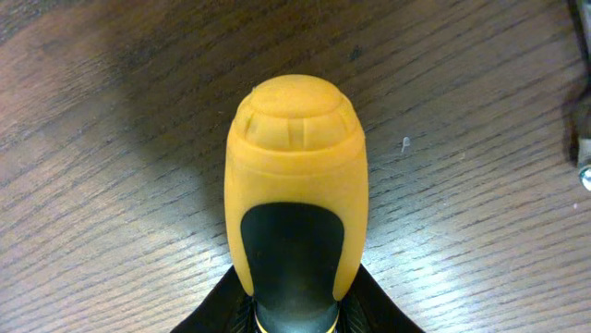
Between the spot at x=38, y=180 and the fat yellow-and-black handle seen at x=295, y=185, the one closer to the camera is the fat yellow-and-black handle seen at x=295, y=185.
When the spot at x=548, y=38 and the spot at x=152, y=194 are compared by distance to the camera, the closer is the spot at x=548, y=38.
The spot at x=413, y=30 has a depth from the camera of 6cm.
Of the spot at x=163, y=31 and the spot at x=64, y=214, nearest the camera position is the spot at x=163, y=31.
The distance separating the fat yellow-and-black handle seen at x=295, y=185 and the spot at x=64, y=214 is roughly 7cm.
The spot at x=548, y=38 and the spot at x=152, y=194 are 10cm apart.
The spot at x=394, y=80 lies at roughly 7cm from the camera.
The spot at x=413, y=30 and the spot at x=38, y=180 sit about 10cm from each other.
